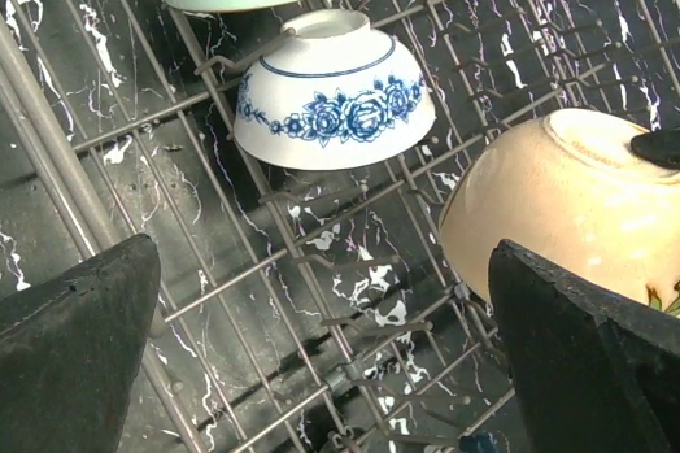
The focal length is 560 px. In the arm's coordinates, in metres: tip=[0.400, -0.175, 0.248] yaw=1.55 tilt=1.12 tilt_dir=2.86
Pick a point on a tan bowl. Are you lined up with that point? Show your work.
Tan bowl: at (557, 190)
Spot straight below the gripper: (156, 268)
Gap right in the picture: about 0.106 m
Gap up in the picture: about 0.026 m
Picture right, in the arm's axes = (cos(yaw), sin(yaw)) = (cos(1.55), sin(1.55)) = (0.021, 1.000)
Picture up, in the arm's axes = (-sin(yaw), cos(yaw)) = (-1.000, 0.021)
Move = gap right * picture right + gap up * picture up = 0.106 * (0.021, 1.000) + 0.026 * (-1.000, 0.021) = (-0.024, 0.107) m
New position = tip + move = (0.400, -0.175) + (-0.024, 0.107) = (0.376, -0.068) m
Distance to move = sqrt((-0.024)^2 + 0.107^2) = 0.110 m
Lined up (within 0.02 m)? 0.110 >= 0.02, so no
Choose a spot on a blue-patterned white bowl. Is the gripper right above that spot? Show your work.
Blue-patterned white bowl: at (335, 110)
Spot straight below the gripper: (156, 268)
Gap right in the picture: about 0.058 m
Gap up in the picture: about 0.074 m
Picture right, in the arm's axes = (cos(yaw), sin(yaw)) = (cos(1.55), sin(1.55)) = (0.021, 1.000)
Picture up, in the arm's axes = (-sin(yaw), cos(yaw)) = (-1.000, 0.021)
Move = gap right * picture right + gap up * picture up = 0.058 * (0.021, 1.000) + 0.074 * (-1.000, 0.021) = (-0.073, 0.060) m
New position = tip + move = (0.400, -0.175) + (-0.073, 0.060) = (0.327, -0.115) m
Distance to move = sqrt((-0.073)^2 + 0.060^2) = 0.094 m
Lined up (within 0.02 m)? 0.094 >= 0.02, so no
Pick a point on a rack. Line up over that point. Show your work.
Rack: at (323, 365)
Spot straight below the gripper: (156, 268)
Gap right in the picture: about 0.118 m
Gap up in the picture: about -0.066 m
Picture right, in the arm's axes = (cos(yaw), sin(yaw)) = (cos(1.55), sin(1.55)) = (0.021, 1.000)
Picture up, in the arm's axes = (-sin(yaw), cos(yaw)) = (-1.000, 0.021)
Move = gap right * picture right + gap up * picture up = 0.118 * (0.021, 1.000) + (-0.066) * (-1.000, 0.021) = (0.068, 0.117) m
New position = tip + move = (0.400, -0.175) + (0.068, 0.117) = (0.468, -0.058) m
Distance to move = sqrt(0.068^2 + 0.117^2) = 0.135 m
Already lined up (within 0.02 m)? 0.135 >= 0.02, so no
